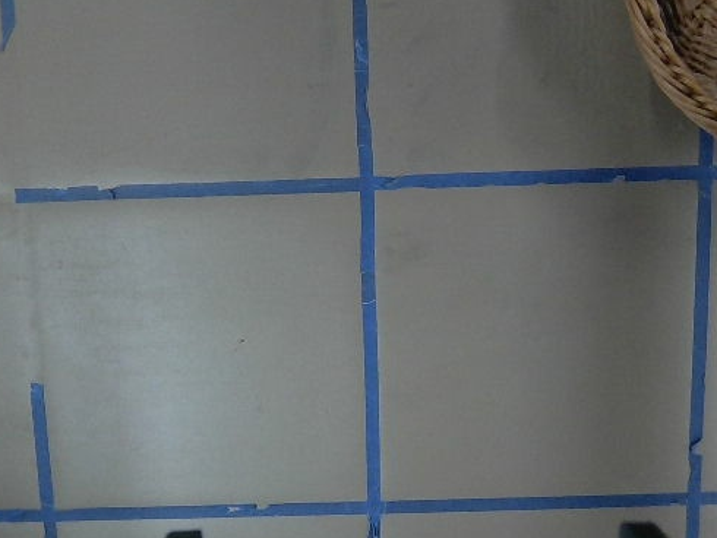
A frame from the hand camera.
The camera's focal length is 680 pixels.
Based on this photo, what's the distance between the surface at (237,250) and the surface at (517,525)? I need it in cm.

around 28.9 centimeters

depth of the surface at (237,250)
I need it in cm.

around 48.4 centimeters

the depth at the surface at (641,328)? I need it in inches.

around 19.1 inches

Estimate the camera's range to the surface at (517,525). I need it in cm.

around 50.0 centimeters

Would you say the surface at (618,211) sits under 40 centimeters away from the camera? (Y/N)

N

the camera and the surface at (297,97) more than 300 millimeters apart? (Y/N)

Y

